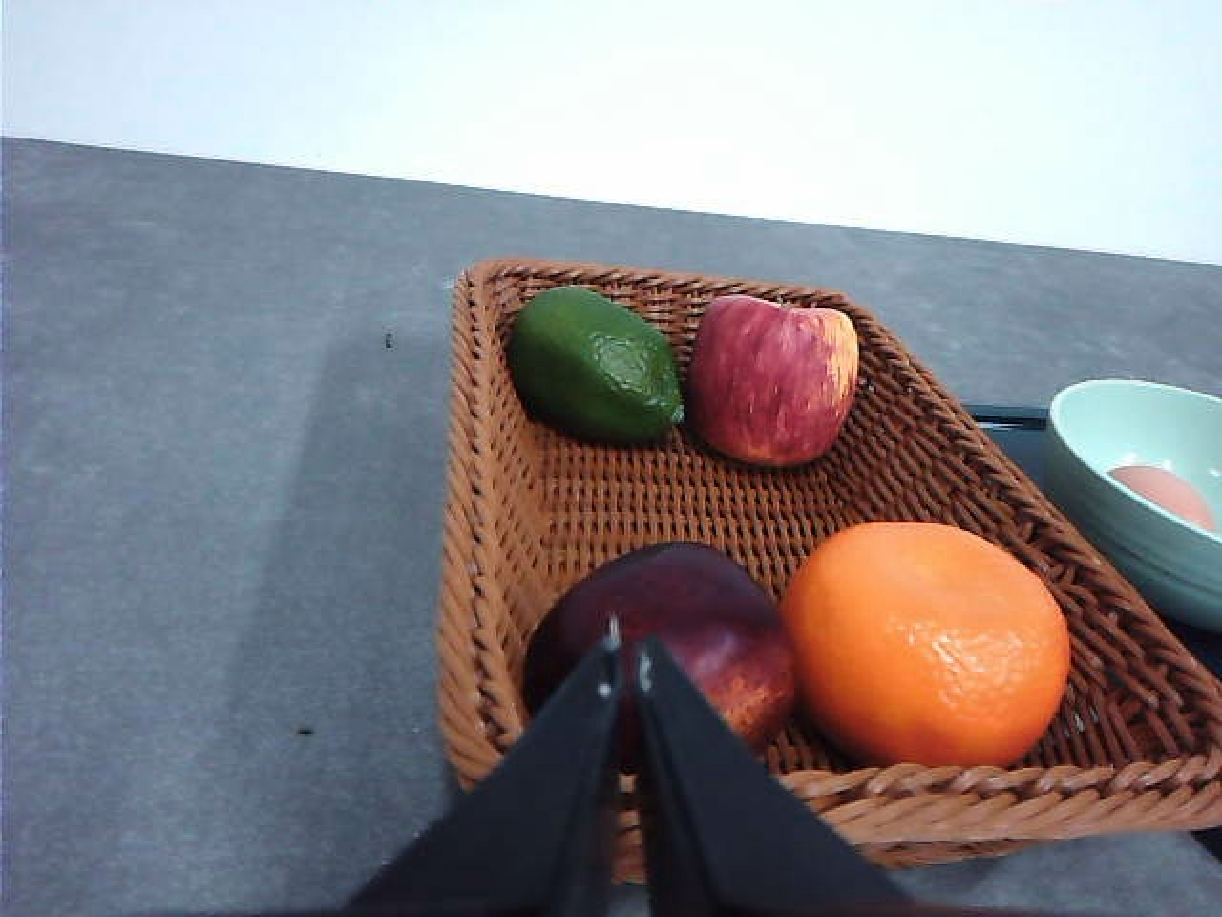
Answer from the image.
Benchmarked against the orange near x=928, y=644, is the green fruit near x=594, y=365 farther or closer from the viewer's standpoint?
=> farther
Please say whether the green fruit near x=594, y=365 appears left or right of the orange near x=928, y=644 in the photo.
=> left
Where the red-yellow apple near x=772, y=377 currently is, that's where the green fruit near x=594, y=365 should go; what's the move in the camera's left/right, up/down and forward/back directions? Measure in cm.
=> 7.0 cm right, 0.5 cm down and 0.8 cm back
Is the width of the green fruit near x=594, y=365 small enough for fingers that open to 5 cm?
=> no
Assess: is the red-yellow apple narrow enough for a finger spread of 3 cm?
=> no
To bring the orange near x=928, y=644 over to the green fruit near x=594, y=365, does the robot need to move it down or up in the image?
=> up
